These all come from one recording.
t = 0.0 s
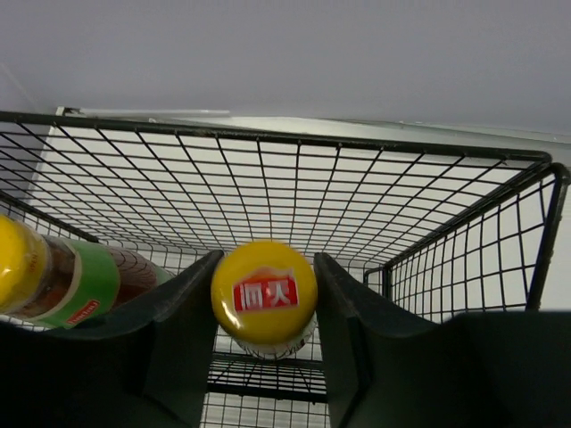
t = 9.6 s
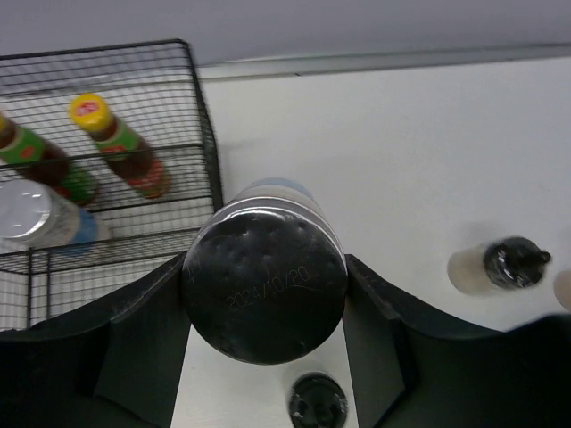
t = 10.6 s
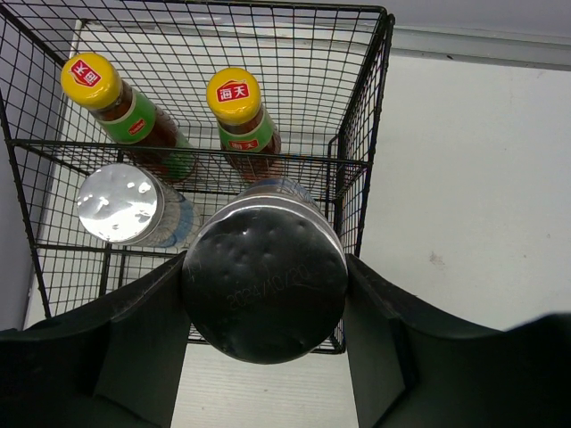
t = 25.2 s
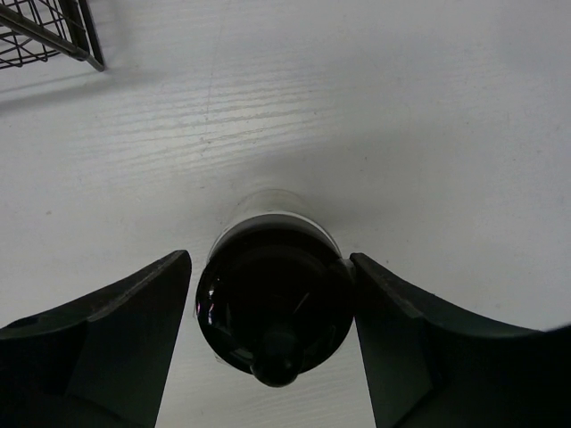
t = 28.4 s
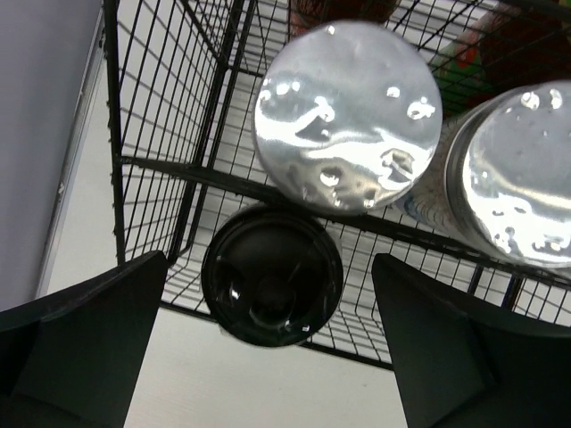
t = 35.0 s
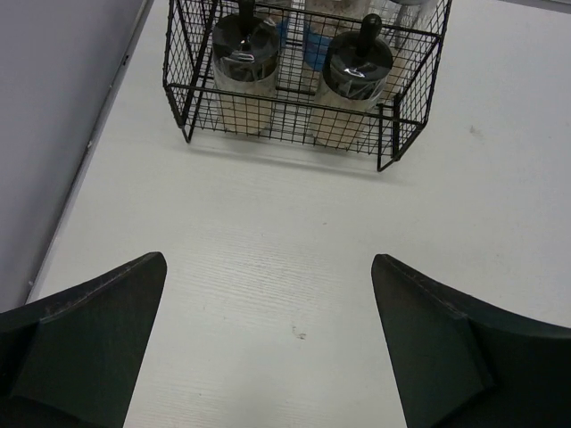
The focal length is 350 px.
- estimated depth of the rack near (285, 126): 448 mm
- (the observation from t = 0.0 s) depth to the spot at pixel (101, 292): 152 mm
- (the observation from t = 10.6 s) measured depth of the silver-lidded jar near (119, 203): 242 mm
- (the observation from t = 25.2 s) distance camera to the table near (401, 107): 225 mm
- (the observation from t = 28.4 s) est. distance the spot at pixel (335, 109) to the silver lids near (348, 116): 4 mm
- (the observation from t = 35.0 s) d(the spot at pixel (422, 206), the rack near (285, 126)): 197 mm
